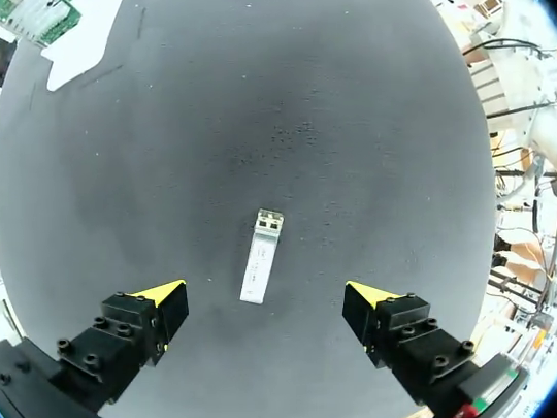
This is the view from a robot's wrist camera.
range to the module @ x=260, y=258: 11.6cm
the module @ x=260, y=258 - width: 1.4cm
